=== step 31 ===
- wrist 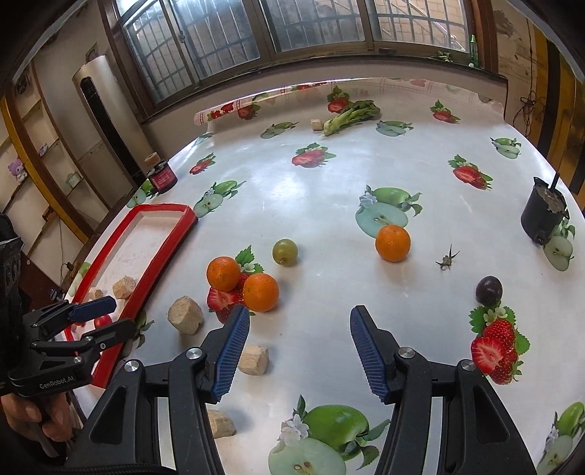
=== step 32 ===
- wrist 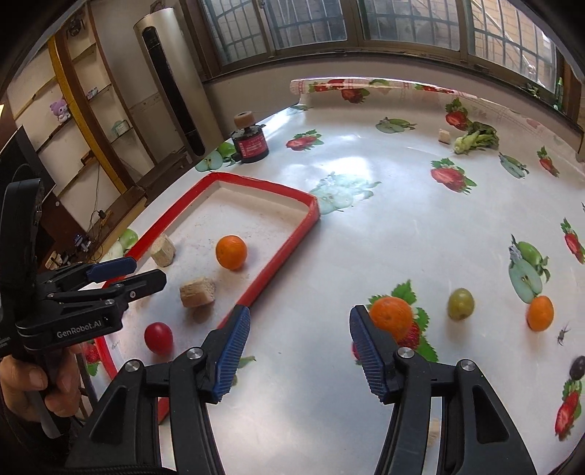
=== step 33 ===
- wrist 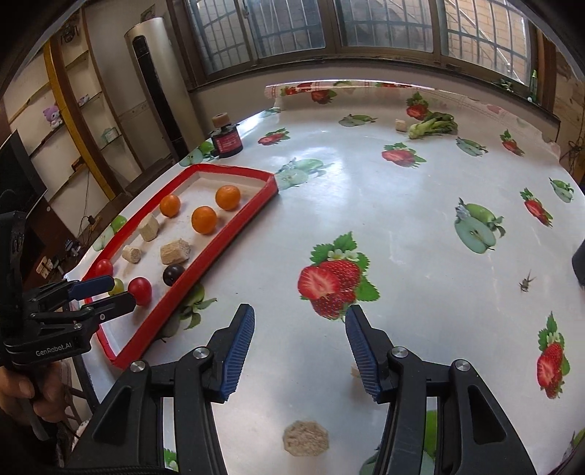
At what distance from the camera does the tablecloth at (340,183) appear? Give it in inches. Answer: 11 inches.
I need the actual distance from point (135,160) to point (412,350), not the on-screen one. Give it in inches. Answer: 87 inches.
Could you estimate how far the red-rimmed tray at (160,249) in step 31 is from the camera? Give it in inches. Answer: 10 inches.
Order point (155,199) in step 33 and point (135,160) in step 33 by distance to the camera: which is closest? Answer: Point (155,199) in step 33.
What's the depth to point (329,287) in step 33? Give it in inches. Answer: 8 inches.
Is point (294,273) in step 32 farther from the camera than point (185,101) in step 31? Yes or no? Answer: No.
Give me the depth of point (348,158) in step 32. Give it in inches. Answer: 13 inches.
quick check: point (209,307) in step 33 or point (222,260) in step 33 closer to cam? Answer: Point (209,307) in step 33.
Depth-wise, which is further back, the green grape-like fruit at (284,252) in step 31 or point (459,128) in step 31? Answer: Point (459,128) in step 31.
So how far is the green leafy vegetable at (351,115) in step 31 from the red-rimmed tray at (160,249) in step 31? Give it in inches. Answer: 17 inches.
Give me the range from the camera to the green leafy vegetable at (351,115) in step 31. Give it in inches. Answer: 16 inches.
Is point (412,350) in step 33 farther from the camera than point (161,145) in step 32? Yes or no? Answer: No.
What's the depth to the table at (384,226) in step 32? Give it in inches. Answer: 9 inches.
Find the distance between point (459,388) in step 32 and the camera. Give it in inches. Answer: 2 inches.
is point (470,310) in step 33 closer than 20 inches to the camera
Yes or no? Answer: Yes.
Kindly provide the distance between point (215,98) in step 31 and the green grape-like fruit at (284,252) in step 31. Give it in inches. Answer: 62 inches.
